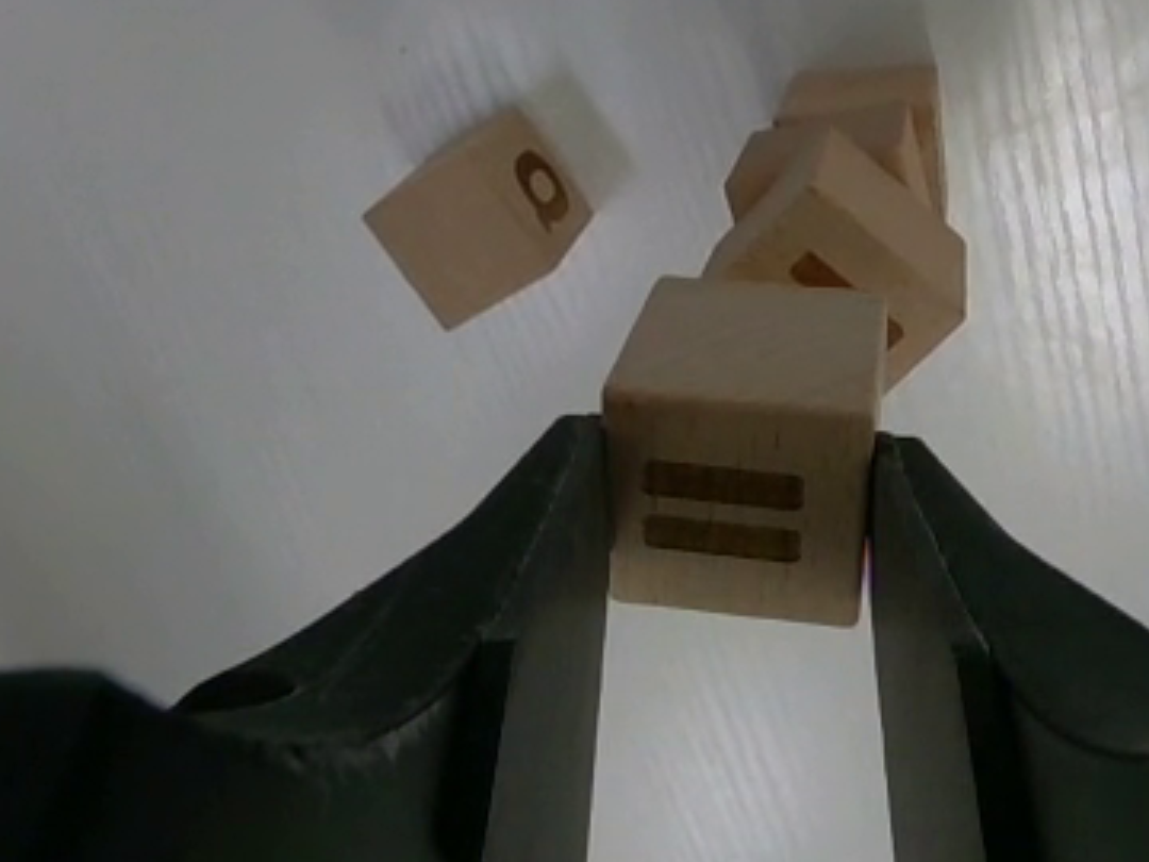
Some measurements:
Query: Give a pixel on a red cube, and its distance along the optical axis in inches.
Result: not in frame
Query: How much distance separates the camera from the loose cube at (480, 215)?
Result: 9.8 in
